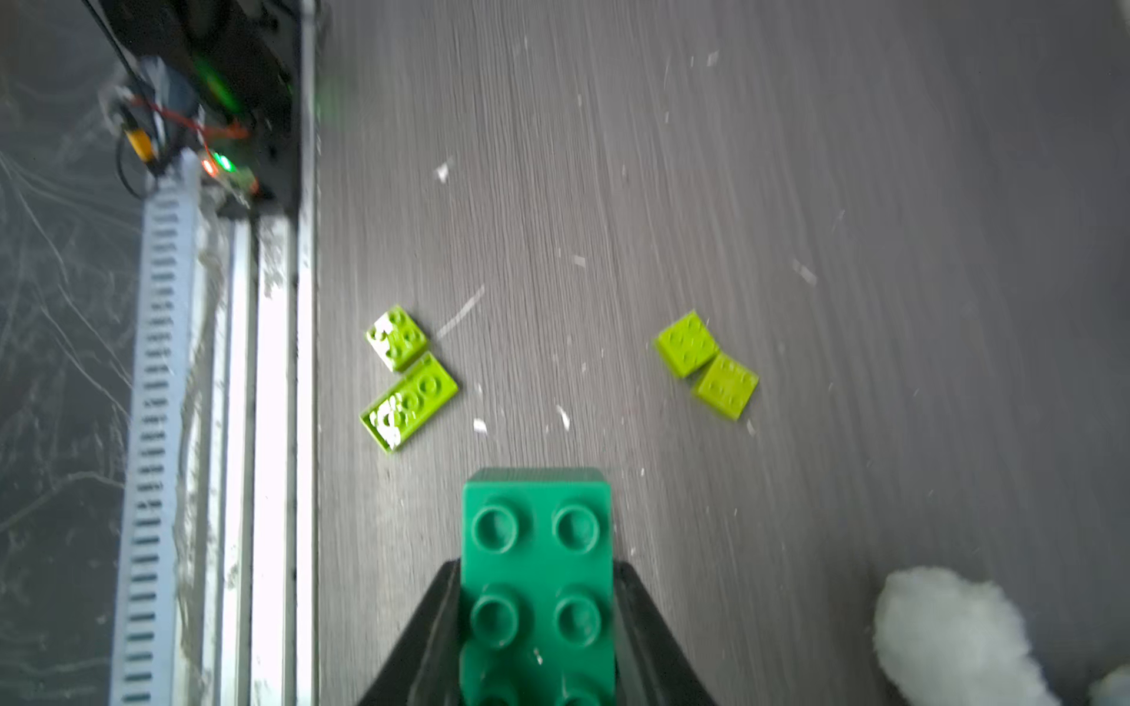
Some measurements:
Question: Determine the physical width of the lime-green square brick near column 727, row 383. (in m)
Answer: 0.034 metres

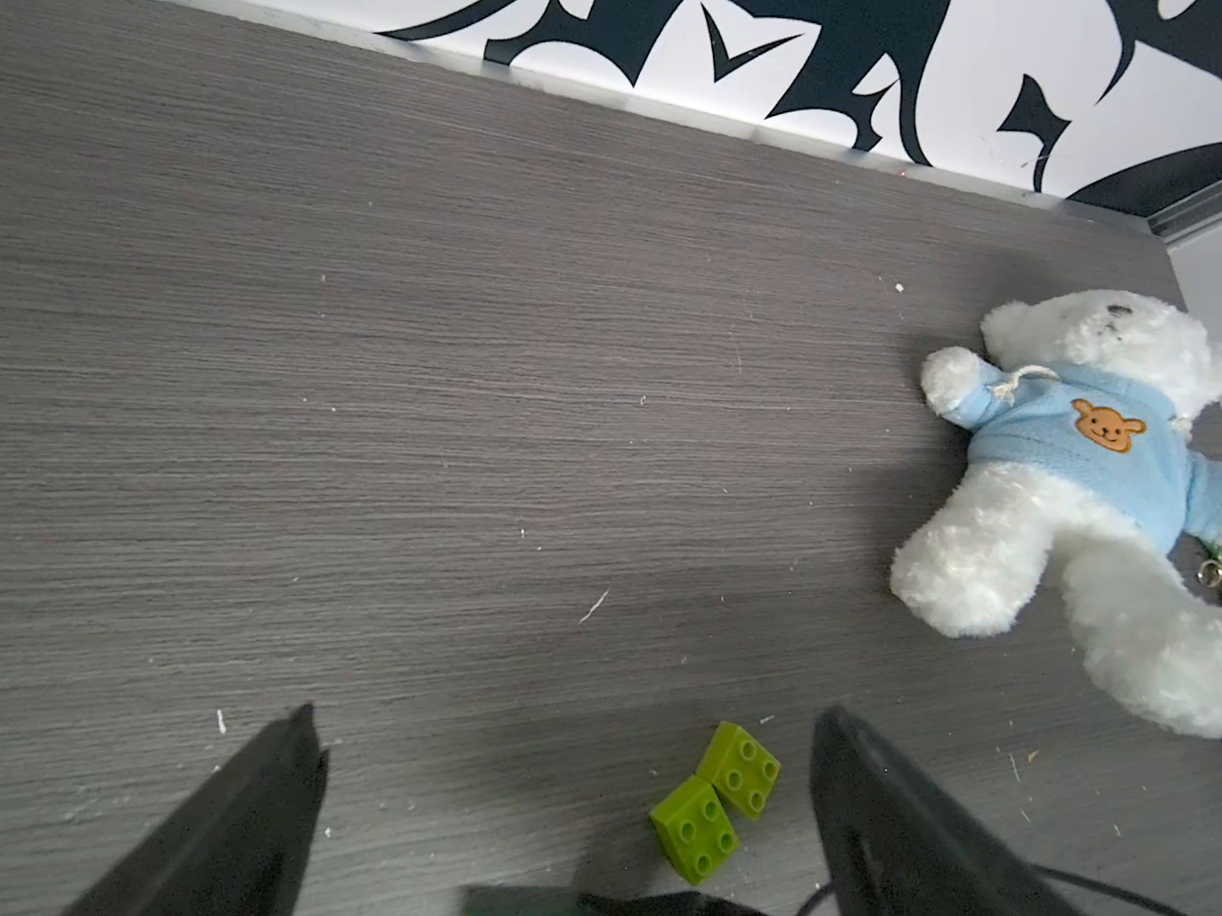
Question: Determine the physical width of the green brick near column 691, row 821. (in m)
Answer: 0.035 metres

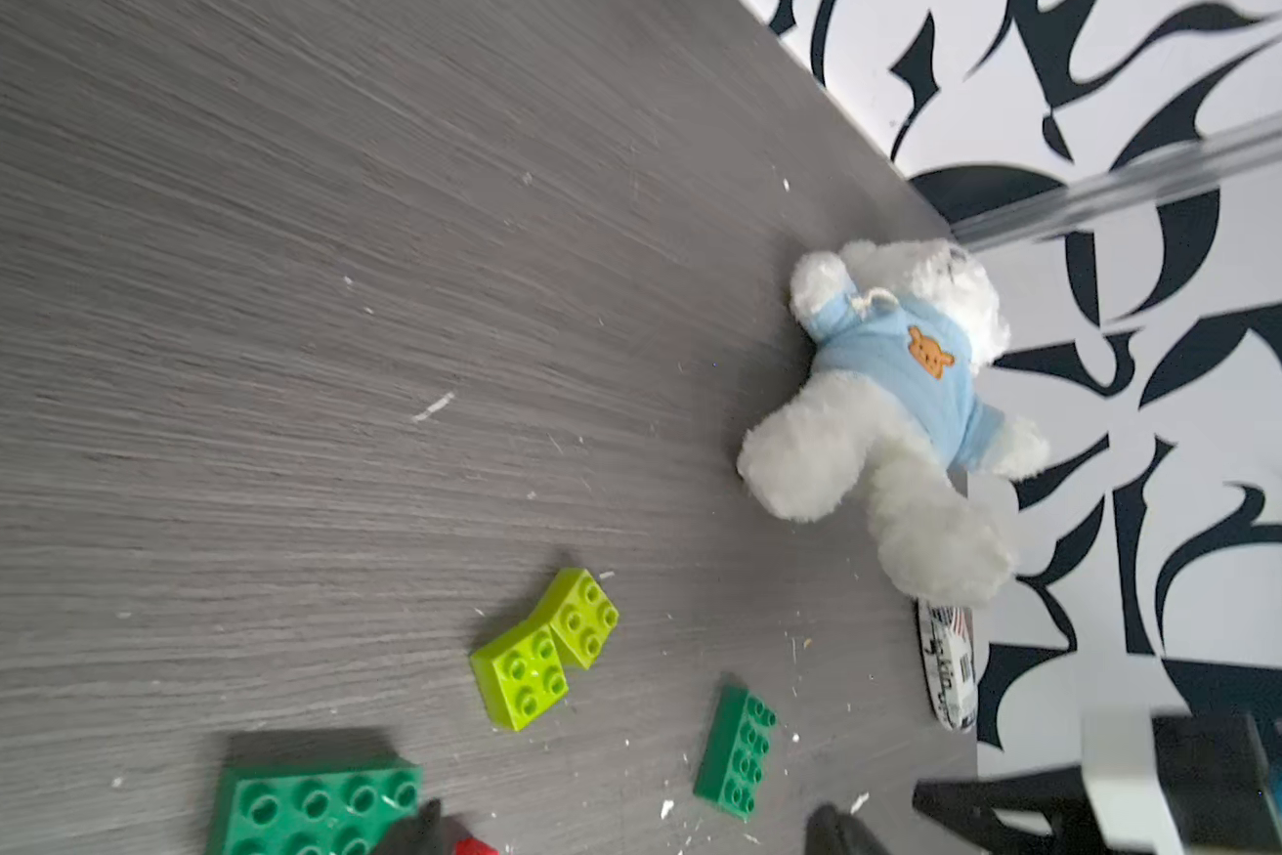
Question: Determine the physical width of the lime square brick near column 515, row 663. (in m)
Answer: 0.036 metres

